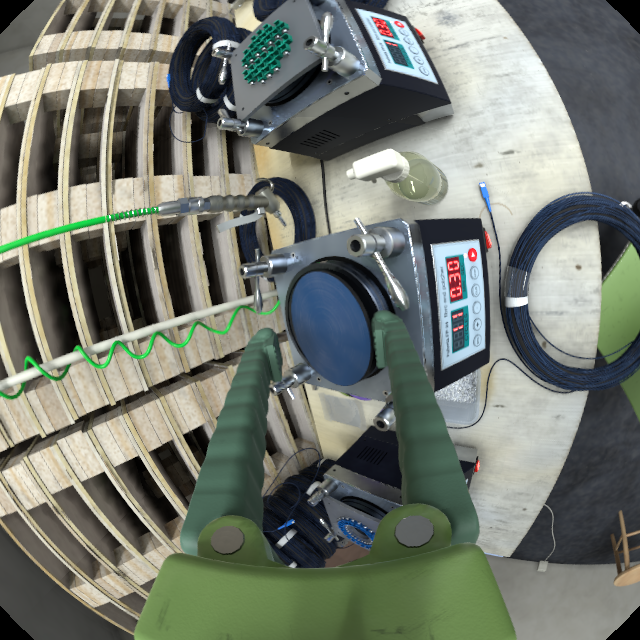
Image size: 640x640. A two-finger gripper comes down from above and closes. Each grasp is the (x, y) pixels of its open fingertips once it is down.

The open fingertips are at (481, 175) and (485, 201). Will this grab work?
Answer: No

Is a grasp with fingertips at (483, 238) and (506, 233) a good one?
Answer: No

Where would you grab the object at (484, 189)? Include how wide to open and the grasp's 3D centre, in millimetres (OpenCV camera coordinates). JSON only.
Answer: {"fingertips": [[471, 193], [497, 192]], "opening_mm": 40, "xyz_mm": [235, -182, 285]}

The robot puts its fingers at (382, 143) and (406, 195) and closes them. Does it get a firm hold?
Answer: Yes

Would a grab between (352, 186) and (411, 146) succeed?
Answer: Yes

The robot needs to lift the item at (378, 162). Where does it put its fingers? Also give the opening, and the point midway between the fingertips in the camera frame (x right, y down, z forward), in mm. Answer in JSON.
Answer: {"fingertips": [[366, 197], [405, 139]], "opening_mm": 85, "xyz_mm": [73, -169, 248]}

